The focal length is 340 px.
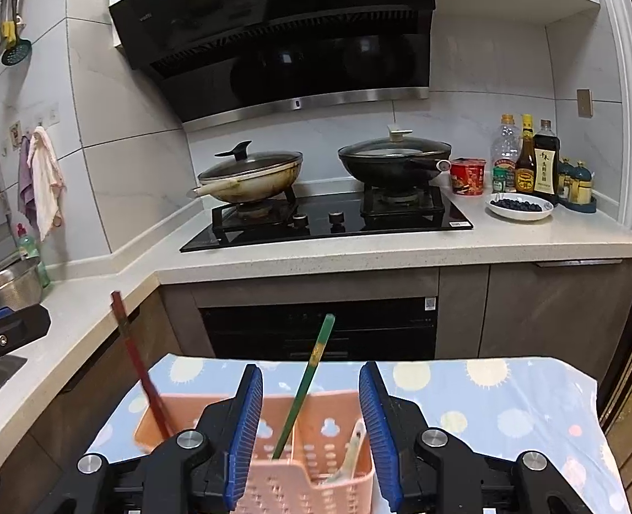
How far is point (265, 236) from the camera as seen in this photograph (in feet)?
2.867

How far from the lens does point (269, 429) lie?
266 millimetres

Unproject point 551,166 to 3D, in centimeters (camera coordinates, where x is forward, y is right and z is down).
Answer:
(81.5, 69.6, -28.5)

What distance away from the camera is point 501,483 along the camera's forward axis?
0.198ft

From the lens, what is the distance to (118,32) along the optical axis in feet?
2.409

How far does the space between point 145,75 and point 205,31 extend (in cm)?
31.9

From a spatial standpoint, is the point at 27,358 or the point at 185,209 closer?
the point at 27,358

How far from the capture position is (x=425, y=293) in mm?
731

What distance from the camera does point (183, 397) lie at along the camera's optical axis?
25.6 centimetres

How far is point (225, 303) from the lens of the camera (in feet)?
2.657

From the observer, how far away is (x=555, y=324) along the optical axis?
28.04 inches

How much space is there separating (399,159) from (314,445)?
2.286 feet

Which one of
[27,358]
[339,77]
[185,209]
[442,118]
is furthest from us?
[185,209]

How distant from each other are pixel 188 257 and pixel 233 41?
640 millimetres

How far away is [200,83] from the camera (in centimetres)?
101.0

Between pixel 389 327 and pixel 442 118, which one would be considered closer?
pixel 389 327

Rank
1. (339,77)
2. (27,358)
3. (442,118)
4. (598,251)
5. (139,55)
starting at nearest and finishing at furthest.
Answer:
(27,358) → (598,251) → (139,55) → (339,77) → (442,118)

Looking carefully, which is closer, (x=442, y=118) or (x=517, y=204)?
(x=517, y=204)

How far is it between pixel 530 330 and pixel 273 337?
66.3cm

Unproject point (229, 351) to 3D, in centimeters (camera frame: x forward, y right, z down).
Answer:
(88.4, -23.6, 25.4)

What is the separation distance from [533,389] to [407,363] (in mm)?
186

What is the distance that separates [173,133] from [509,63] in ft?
4.152

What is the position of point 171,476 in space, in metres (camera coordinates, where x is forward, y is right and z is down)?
(0.059, -0.032, 0.047)
